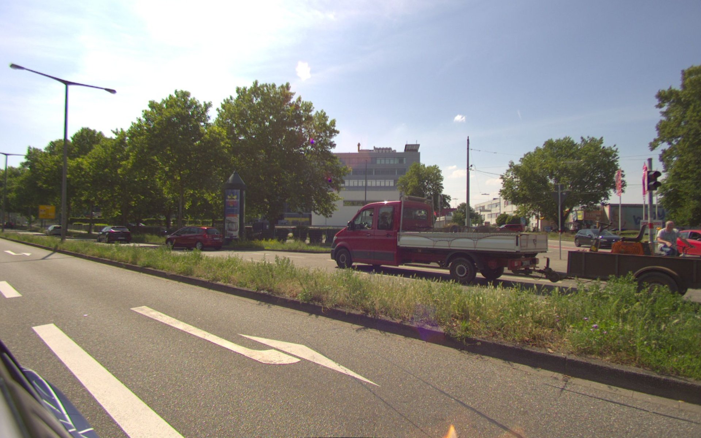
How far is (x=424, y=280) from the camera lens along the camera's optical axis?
33.4 ft

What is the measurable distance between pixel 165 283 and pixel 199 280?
1046 mm

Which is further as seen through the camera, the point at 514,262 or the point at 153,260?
the point at 153,260

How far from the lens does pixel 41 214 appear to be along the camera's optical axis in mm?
73998

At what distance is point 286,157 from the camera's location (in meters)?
34.3

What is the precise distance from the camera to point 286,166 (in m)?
34.1

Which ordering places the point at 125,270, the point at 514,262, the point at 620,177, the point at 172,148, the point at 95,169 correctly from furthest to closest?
the point at 620,177 → the point at 95,169 → the point at 172,148 → the point at 125,270 → the point at 514,262

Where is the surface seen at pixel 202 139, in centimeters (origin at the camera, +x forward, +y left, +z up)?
(3023, 1179, 630)

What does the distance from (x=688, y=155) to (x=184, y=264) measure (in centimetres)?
6035

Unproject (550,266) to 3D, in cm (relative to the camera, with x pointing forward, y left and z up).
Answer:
(808, -454, -106)

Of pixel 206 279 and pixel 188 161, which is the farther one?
pixel 188 161

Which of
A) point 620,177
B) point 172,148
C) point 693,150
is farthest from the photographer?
point 620,177

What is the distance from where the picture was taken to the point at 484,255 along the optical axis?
9.49 m

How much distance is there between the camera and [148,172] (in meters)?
30.6

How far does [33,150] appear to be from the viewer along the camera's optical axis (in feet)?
198

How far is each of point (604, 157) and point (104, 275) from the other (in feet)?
304

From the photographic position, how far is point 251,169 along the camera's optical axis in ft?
123

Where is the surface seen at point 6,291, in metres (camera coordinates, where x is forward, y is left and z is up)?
(8.15, 7.58, -1.60)

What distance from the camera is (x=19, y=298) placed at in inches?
287

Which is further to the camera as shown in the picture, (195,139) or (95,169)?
(95,169)

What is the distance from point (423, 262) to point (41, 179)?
6945 cm

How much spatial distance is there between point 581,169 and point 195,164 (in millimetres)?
75392

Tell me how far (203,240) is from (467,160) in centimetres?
2630
